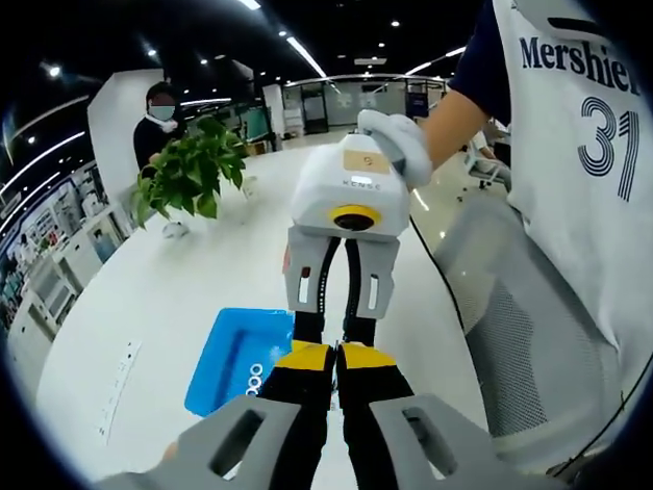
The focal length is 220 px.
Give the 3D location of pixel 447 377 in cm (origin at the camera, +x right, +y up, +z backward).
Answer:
(15.3, -16.9, -21.2)

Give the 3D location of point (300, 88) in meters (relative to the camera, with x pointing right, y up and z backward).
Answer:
(-0.794, 4.544, -5.203)

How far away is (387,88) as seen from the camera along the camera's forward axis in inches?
195.28

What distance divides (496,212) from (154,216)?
4.279 ft

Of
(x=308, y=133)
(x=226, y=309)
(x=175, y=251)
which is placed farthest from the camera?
(x=308, y=133)

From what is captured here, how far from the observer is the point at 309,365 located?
86 mm

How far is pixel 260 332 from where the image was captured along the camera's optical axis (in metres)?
0.307

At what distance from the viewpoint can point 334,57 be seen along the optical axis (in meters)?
3.927

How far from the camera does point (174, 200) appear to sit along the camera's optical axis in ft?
1.471

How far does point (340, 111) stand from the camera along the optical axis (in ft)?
18.277

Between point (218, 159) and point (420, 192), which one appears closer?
point (218, 159)

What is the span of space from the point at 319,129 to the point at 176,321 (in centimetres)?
663.2

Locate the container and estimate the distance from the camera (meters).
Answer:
[230,355], 0.275 meters

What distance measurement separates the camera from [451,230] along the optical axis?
0.372m

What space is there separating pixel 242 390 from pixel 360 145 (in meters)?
0.306

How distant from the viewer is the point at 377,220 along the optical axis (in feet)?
0.398

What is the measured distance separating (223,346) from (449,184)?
3180 mm
